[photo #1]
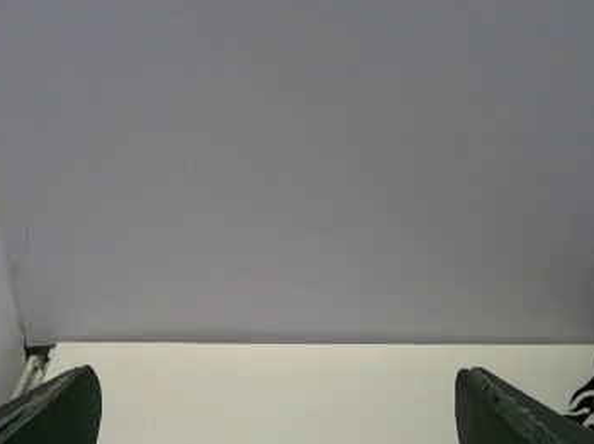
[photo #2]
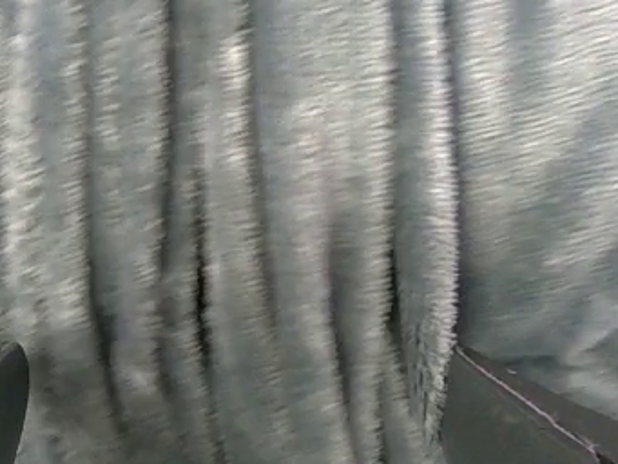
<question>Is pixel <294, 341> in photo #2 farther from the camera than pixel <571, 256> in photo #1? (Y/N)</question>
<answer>N</answer>
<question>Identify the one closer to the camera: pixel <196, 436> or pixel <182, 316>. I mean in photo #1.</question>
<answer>pixel <196, 436></answer>
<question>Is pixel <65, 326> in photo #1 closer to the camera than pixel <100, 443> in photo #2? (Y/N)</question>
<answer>N</answer>
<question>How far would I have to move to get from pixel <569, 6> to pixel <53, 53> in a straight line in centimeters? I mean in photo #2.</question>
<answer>9.8</answer>
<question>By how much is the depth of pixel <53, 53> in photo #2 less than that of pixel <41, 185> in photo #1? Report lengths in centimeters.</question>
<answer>62.7</answer>
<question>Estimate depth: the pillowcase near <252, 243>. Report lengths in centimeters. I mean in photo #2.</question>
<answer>14.4</answer>
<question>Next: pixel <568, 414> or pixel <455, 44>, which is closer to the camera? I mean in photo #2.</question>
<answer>pixel <568, 414></answer>
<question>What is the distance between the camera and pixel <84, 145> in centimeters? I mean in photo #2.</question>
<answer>14.2</answer>
